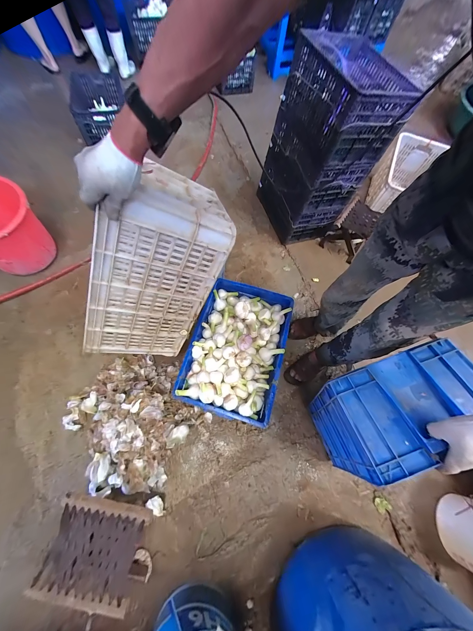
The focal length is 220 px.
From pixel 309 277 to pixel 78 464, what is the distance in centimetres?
132.8

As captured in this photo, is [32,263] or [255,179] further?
[255,179]

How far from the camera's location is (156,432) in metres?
0.81

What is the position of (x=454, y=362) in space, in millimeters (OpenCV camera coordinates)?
(527, 113, 532)

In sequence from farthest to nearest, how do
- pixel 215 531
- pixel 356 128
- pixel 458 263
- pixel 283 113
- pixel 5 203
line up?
pixel 5 203
pixel 283 113
pixel 215 531
pixel 356 128
pixel 458 263

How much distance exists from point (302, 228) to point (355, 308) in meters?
0.58

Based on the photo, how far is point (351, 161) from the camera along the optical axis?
2.811ft

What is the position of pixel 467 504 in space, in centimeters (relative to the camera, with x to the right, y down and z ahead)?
(84.6, 69.1, 80.5)

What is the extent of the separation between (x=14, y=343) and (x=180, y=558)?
116.0 cm

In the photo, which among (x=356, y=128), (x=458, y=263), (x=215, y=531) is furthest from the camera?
(x=215, y=531)

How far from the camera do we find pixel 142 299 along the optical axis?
0.59 metres

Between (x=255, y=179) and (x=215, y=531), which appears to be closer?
(x=215, y=531)

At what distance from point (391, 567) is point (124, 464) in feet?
2.87

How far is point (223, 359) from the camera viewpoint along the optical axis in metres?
0.82

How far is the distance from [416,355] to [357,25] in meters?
2.27

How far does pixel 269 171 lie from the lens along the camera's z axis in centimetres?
116.0

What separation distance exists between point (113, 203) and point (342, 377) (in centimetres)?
62.2

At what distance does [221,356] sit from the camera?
0.83 metres

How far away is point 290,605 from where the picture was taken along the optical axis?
642 mm

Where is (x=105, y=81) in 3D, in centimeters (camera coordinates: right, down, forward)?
(-78.6, -140.8, 132.1)

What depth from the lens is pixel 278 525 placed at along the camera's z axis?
81.7 centimetres

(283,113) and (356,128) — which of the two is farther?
(283,113)

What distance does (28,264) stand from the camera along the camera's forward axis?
1124 mm
